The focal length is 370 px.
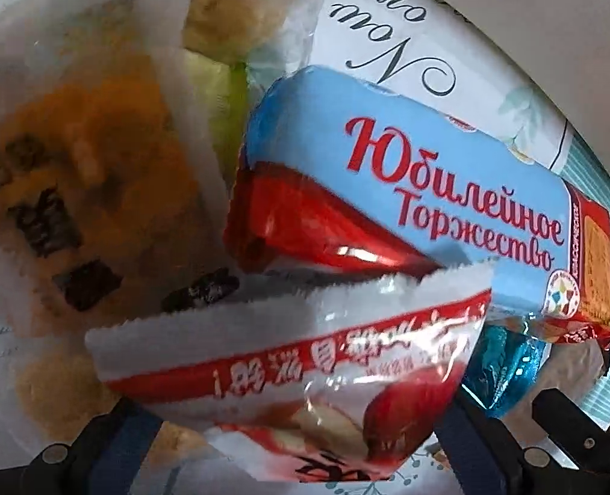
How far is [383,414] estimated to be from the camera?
0.081m

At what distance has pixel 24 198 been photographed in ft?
0.221

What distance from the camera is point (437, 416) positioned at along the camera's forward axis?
85 millimetres

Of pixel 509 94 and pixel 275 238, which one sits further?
pixel 509 94

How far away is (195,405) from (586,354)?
8.10 inches

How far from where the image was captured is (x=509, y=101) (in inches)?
5.49

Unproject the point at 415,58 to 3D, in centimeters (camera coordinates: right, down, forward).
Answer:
(4.4, -7.6, 13.0)

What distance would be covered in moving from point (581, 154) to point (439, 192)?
0.437 ft

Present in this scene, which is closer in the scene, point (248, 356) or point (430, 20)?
point (248, 356)

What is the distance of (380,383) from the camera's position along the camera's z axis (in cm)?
7.8

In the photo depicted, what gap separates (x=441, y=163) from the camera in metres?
0.091

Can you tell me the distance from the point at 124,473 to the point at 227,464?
90 mm

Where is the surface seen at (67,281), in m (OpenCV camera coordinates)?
(-0.062, 0.008, 0.083)

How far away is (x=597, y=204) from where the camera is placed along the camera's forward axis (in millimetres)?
116

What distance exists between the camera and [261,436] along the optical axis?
8.0 centimetres

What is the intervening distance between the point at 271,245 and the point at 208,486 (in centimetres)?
14.4

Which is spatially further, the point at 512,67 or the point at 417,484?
the point at 417,484

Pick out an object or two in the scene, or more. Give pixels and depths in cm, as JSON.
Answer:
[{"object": "red-and-white packet", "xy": [295, 384], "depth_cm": 7.6}, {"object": "small shiny blue packet", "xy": [506, 366], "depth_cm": 13.2}, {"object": "blue-and-red biscuit pack", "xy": [421, 210], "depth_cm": 8.5}]
